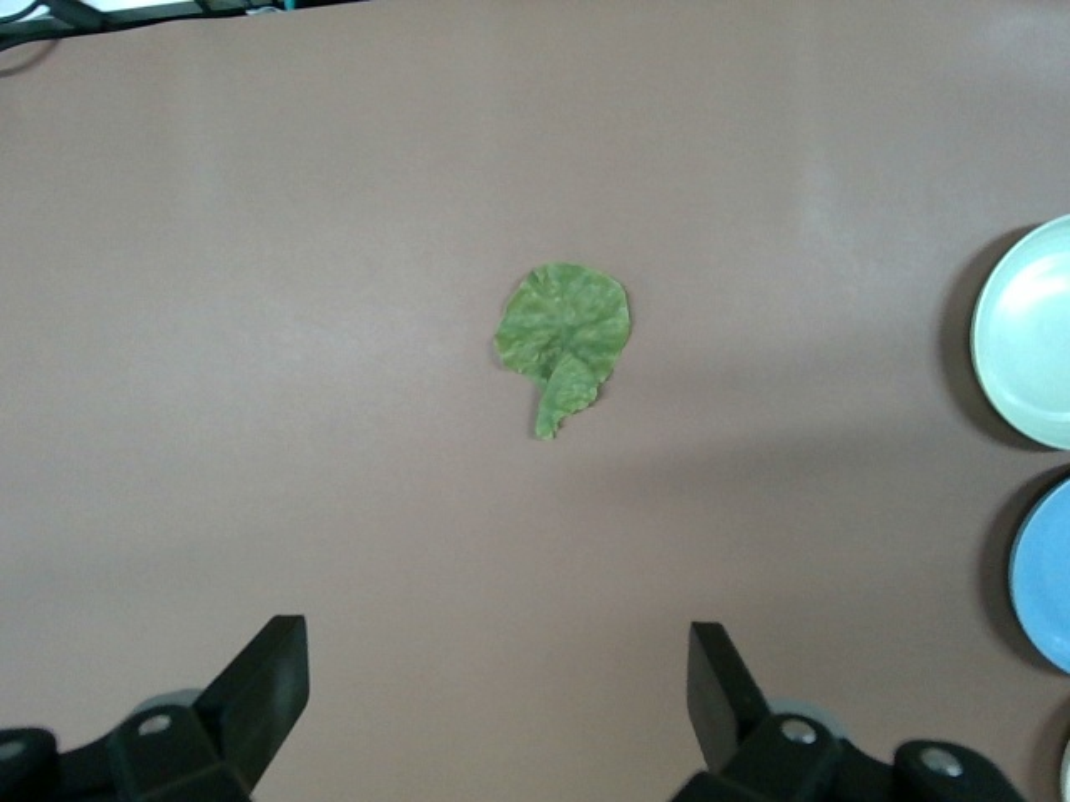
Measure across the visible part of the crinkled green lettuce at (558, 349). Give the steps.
True size ≈ 10.3 cm
Opposite edges: (500, 320), (609, 375)
Apparent size = √((609 − 500)² + (375 − 320)²) = 122 px
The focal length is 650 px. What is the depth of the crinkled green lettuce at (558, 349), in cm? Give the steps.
Depth = focal length × true size / apparent size = 650 × 10.3 / 122 = 54.9 cm
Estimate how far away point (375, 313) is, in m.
0.550
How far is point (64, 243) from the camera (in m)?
0.543
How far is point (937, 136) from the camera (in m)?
0.542
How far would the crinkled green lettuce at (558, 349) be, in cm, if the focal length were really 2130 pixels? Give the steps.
Depth = focal length × true size / apparent size = 2130 × 10.3 / 122 = 179.8 cm
